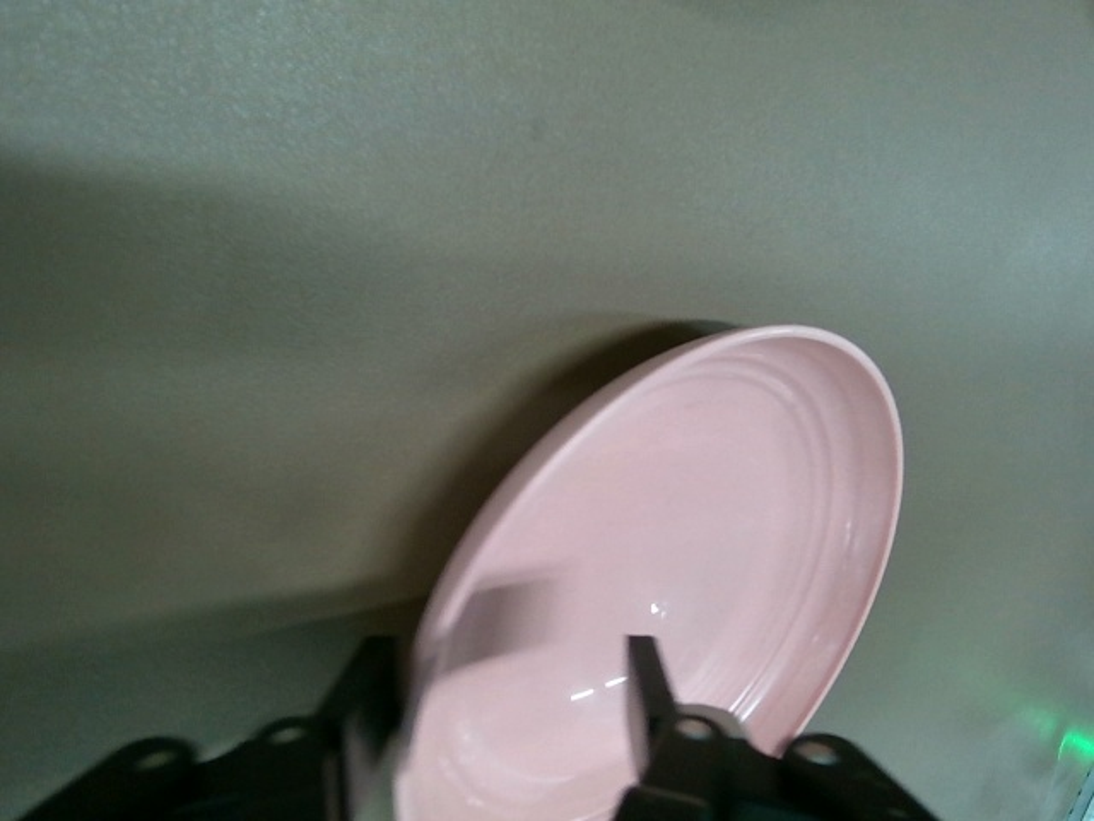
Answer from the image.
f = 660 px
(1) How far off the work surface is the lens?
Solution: 13.0 cm
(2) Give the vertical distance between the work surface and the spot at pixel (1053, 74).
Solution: 0.0 cm
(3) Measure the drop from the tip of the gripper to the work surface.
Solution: 1.9 cm
